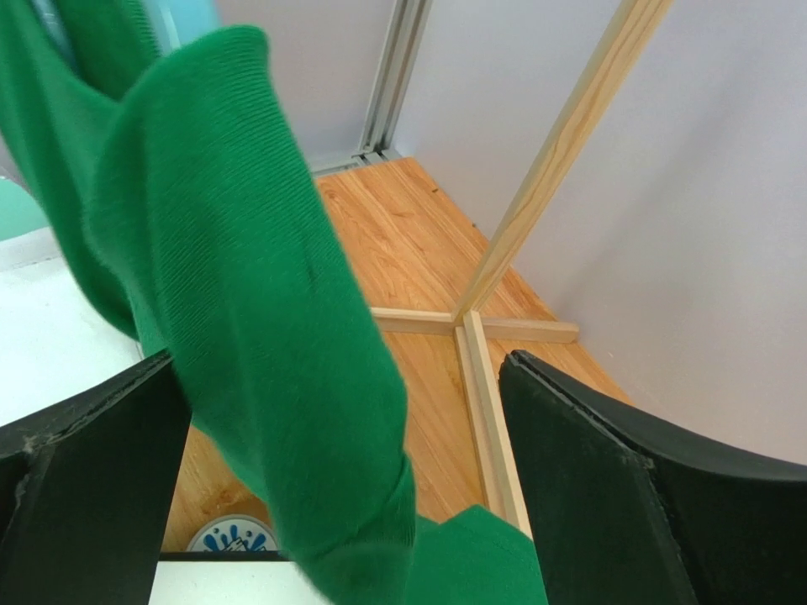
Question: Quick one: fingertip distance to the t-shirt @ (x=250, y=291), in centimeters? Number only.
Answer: 5.5

